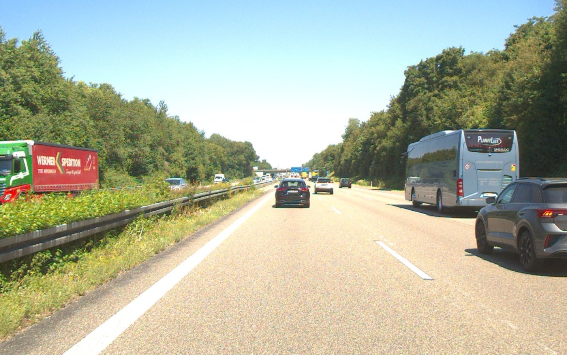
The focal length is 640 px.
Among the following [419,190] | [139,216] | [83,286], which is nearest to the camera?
[83,286]

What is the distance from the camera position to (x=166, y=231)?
17156 millimetres

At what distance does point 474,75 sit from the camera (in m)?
67.9

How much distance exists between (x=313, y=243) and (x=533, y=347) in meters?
9.31

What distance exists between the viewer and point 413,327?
657 cm

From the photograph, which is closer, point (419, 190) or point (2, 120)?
point (419, 190)

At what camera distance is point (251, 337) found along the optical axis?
6290 millimetres

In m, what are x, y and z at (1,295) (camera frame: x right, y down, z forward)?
(-3.38, 1.34, 7.79)

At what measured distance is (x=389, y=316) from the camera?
715cm

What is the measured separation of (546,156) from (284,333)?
40.7 metres

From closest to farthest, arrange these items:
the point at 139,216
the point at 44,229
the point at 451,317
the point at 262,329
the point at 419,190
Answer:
the point at 262,329 < the point at 451,317 < the point at 44,229 < the point at 139,216 < the point at 419,190

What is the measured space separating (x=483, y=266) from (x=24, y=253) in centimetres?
745

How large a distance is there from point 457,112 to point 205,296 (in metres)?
60.4

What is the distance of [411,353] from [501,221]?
24.3 feet

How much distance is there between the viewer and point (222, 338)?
20.1 ft

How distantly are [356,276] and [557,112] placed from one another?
35.7 metres

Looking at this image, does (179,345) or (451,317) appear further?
(451,317)

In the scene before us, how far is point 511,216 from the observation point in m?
11.5

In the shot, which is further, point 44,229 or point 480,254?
point 480,254

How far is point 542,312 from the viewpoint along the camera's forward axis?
288 inches

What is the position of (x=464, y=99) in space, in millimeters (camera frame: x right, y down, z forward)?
(18563, -7655, 64590)

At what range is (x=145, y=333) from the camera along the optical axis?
6347 mm

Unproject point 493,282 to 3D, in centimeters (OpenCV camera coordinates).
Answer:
(316, 150, 951)
